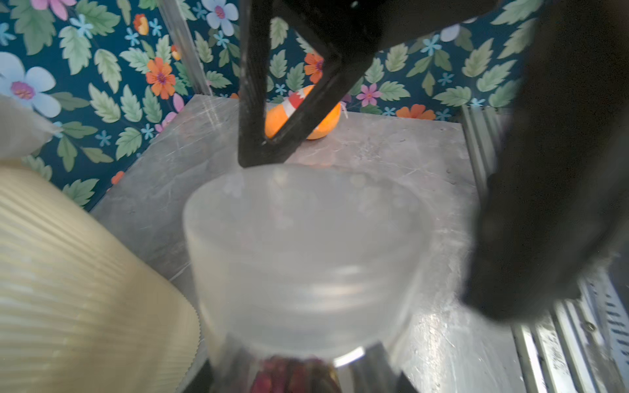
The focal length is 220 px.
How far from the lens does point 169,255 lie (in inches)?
14.59

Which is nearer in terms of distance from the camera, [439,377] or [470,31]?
[439,377]

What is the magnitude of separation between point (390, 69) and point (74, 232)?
61.4 cm

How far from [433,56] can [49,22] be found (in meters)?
0.71

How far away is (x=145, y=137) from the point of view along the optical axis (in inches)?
21.25

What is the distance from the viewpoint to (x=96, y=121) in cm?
43.6

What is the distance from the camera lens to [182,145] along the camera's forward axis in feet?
1.74

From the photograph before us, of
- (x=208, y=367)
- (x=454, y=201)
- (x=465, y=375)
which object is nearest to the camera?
(x=208, y=367)

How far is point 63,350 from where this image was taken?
137 millimetres

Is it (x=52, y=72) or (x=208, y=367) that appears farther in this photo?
(x=52, y=72)

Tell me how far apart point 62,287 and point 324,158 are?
1.392ft

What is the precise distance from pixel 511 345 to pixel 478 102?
19.89 inches

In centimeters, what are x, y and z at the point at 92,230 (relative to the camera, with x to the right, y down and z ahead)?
(-15.8, 2.3, 16.4)

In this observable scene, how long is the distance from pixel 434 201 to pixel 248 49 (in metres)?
0.42

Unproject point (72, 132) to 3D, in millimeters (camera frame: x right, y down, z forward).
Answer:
(-425, -114, 402)

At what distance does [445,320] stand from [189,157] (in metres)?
0.56

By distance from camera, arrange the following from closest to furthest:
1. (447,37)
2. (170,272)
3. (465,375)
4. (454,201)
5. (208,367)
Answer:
(208,367), (465,375), (170,272), (454,201), (447,37)

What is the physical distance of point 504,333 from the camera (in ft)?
0.94

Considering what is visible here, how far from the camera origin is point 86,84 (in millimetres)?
410

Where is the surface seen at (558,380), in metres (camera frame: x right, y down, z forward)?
(0.303, 0.202, 0.260)

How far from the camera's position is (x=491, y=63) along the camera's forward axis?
0.48 meters

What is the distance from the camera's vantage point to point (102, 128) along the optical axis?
447mm

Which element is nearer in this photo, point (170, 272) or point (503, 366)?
point (503, 366)
